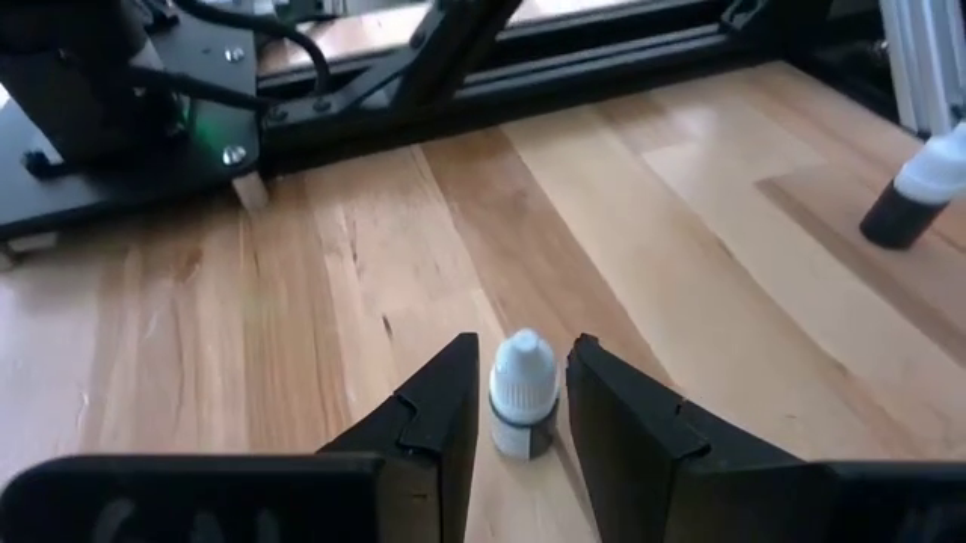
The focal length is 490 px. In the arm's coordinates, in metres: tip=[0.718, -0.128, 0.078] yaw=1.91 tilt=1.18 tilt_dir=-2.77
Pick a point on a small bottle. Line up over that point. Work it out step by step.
Small bottle: at (526, 394)
Going straight down, the gripper lands at: (532, 384)
Error right in the image ≈ -0.002 m
Error up in the image ≈ 0.000 m
Image right, in the arm's axes = (cos(yaw), sin(yaw)) = (cos(1.91), sin(1.91)) = (-0.333, 0.943)
Image up, in the arm's axes = (-sin(yaw), cos(yaw)) = (-0.943, -0.333)
Move = error right × image right + error up × image up = -0.002 × (-0.333, 0.943) + 0.000 × (-0.943, -0.333) = (0.001, -0.002) m
New position = tip + move = (0.718, -0.128) + (0.001, -0.002) = (0.719, -0.130) m
Length of the move = √(0.001² + (-0.002)²) = 0.002 m
Already lined up (within 0.02 m)? 0.002 < 0.02, so yes
